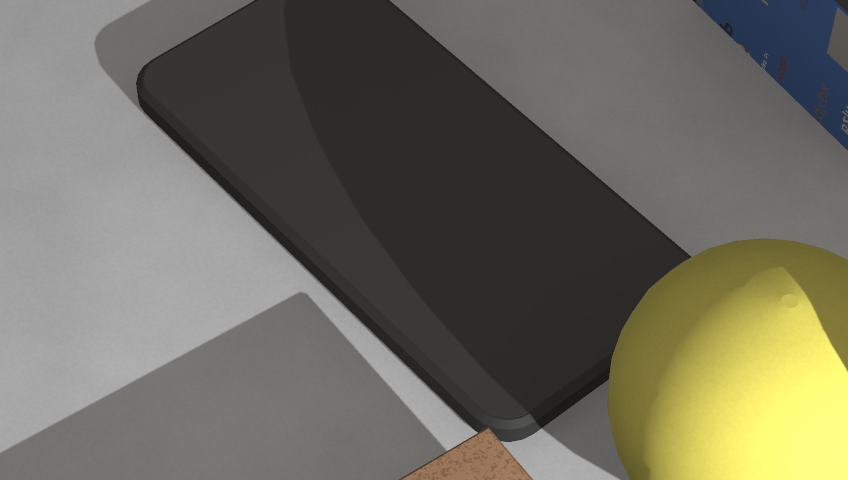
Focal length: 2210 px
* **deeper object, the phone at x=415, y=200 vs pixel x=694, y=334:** The phone at x=415, y=200.
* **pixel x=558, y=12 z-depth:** 579 mm.
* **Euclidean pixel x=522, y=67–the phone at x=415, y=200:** 59 mm.
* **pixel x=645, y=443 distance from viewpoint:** 445 mm.
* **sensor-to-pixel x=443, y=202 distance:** 527 mm.
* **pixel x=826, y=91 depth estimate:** 545 mm.
